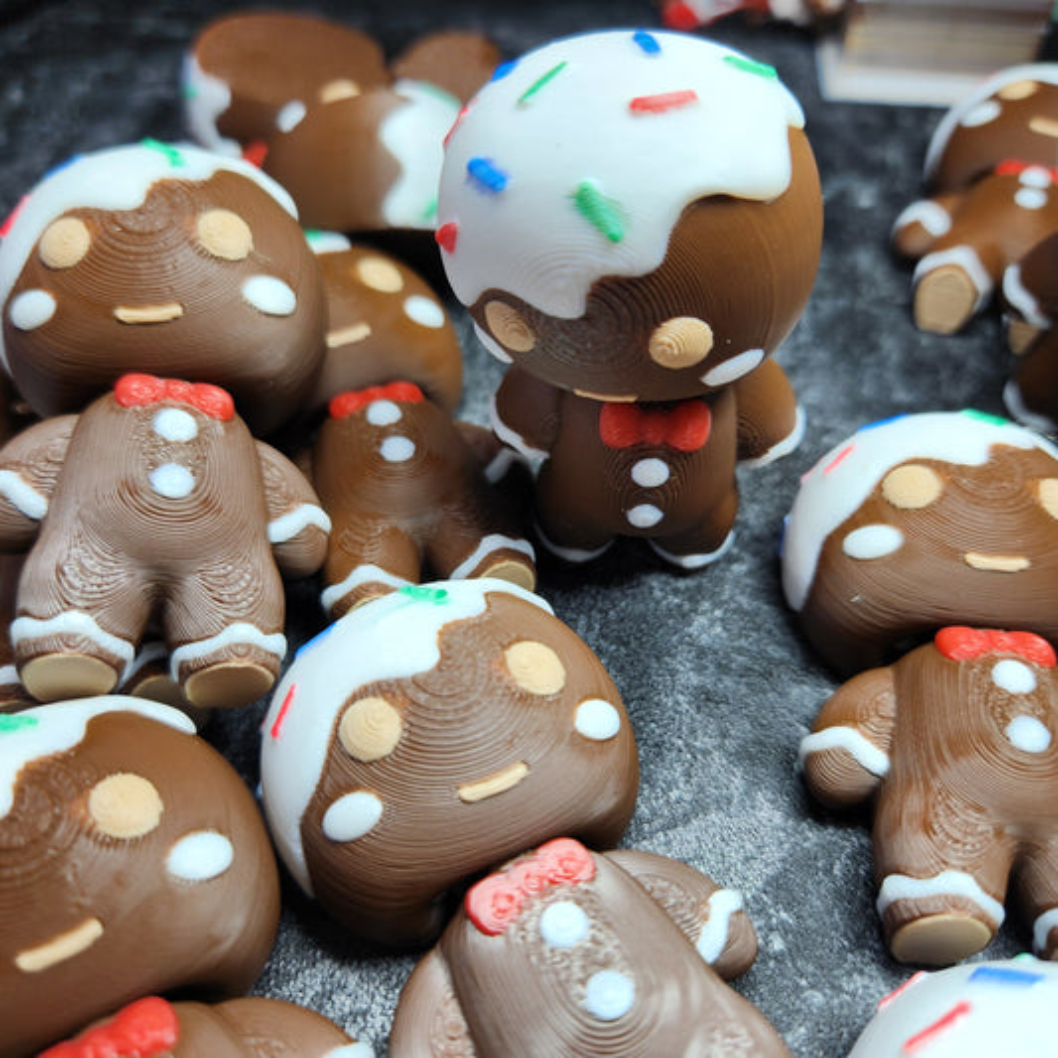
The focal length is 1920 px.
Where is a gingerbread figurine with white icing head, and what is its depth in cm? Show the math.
Pixel: (636, 278)
Edge pixels: (620, 32), (663, 556)
Apparent size = √((663 - 620)² + (556 - 32)²) = 526 px
Actual size ≈ 6.6 cm
Distance = focal length × actual size / apparent size = 1920 × 6.6 / 526 = 24.1 cm
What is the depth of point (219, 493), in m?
0.26
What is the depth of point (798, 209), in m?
0.24
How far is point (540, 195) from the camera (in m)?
0.23
